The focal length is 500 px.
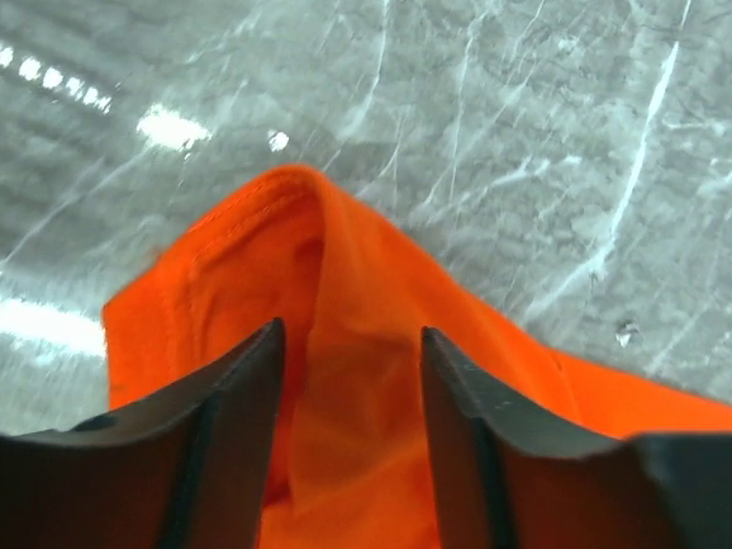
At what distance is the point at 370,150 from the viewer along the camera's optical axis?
6.94 inches

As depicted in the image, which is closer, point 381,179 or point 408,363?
point 408,363

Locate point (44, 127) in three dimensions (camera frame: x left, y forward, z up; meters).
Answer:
(0.095, 0.147, 0.044)

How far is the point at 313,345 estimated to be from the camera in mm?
149

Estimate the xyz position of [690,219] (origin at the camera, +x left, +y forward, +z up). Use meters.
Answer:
(-0.151, 0.226, 0.025)

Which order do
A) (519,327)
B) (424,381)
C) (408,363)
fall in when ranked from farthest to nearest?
(519,327) > (408,363) > (424,381)

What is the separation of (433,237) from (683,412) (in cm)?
15.9

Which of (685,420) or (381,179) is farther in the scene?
(685,420)

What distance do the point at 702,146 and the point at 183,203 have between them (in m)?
0.222

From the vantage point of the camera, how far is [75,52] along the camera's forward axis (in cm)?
14.5

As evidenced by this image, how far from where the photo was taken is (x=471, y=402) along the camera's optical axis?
0.087 meters

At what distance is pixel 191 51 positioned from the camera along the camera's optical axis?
0.154 meters

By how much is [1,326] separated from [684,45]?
0.278 meters

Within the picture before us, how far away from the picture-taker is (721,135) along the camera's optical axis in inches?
8.73

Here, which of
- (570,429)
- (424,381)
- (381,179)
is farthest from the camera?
(381,179)

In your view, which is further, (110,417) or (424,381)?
(424,381)

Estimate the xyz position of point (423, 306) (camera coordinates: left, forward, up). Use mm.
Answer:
(-20, 168, -11)

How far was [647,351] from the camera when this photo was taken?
0.765 feet

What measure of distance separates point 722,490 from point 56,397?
182 millimetres

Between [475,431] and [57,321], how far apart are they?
0.142 metres

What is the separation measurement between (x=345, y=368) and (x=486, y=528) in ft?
0.296

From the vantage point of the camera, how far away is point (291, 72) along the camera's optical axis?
164mm

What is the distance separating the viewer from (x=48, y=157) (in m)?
0.148
